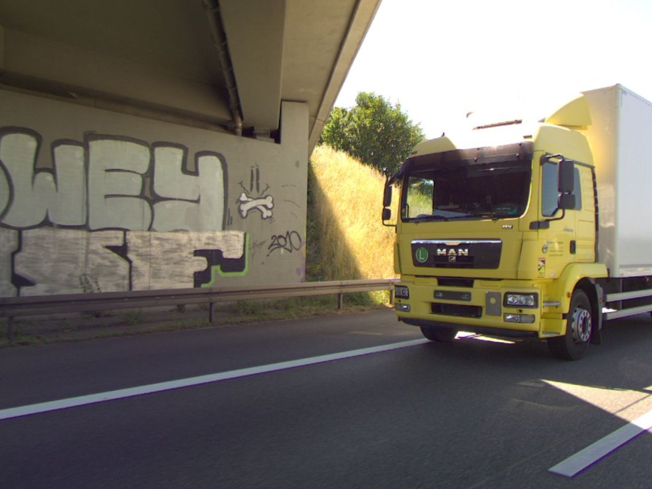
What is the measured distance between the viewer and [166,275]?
1423cm

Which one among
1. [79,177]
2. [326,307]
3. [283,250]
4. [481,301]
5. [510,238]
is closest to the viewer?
[510,238]

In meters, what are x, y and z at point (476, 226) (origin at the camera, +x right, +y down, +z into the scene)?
(2.07, -0.24, 8.23)

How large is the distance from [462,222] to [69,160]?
879 centimetres

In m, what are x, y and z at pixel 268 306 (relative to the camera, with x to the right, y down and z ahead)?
(-1.59, 1.61, 15.34)

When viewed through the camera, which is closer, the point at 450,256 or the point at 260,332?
the point at 450,256

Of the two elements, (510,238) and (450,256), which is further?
(450,256)

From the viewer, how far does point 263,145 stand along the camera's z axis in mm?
16536

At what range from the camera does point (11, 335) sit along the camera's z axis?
33.1 feet

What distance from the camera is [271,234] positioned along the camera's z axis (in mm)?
16829

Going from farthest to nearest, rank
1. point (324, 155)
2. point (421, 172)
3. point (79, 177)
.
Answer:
point (324, 155) > point (79, 177) > point (421, 172)

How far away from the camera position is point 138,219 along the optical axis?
13607 millimetres

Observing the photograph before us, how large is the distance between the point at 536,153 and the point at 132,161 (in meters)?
9.41

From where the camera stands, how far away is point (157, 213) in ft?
46.0

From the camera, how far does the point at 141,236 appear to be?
13679 mm

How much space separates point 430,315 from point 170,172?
8229mm

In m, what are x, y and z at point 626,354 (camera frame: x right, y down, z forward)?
(4.23, 1.51, 8.62)

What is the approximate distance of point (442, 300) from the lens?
8.68 m

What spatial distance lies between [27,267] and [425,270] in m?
8.45

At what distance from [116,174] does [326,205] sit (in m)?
12.4

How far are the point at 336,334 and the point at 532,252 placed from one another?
11.7 ft

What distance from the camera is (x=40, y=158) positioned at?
11.8 meters

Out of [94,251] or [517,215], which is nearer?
[517,215]
